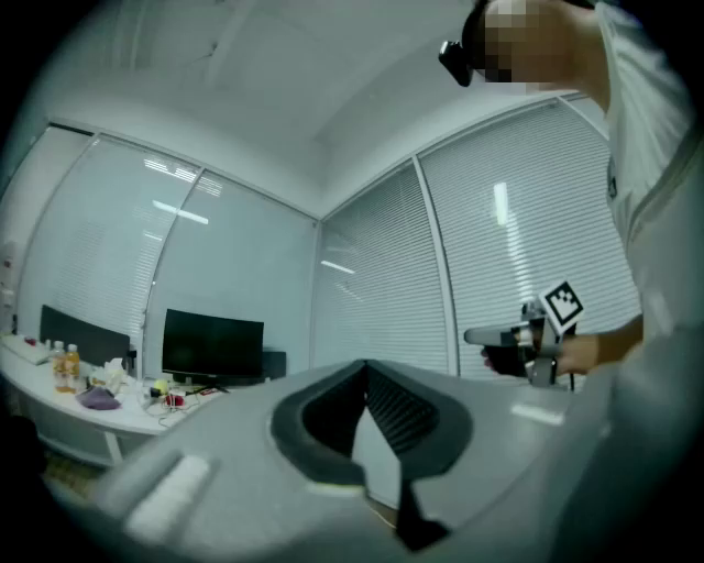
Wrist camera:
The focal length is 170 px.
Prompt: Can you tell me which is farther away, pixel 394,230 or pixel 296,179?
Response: Pixel 296,179.

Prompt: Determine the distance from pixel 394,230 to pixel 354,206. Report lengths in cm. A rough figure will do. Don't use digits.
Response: Fifty-three centimetres.

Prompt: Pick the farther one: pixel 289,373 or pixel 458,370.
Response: Pixel 289,373.

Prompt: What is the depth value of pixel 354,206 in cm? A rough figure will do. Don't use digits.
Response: One hundred thirty-five centimetres.

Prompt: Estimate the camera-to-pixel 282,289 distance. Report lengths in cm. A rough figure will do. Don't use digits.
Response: One hundred thirty-two centimetres.

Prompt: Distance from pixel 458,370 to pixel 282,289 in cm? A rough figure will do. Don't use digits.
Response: One hundred thirty-two centimetres.

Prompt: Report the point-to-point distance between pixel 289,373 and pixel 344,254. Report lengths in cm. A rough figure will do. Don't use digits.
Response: One hundred seven centimetres.

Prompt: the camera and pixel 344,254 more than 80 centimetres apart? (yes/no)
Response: Yes.

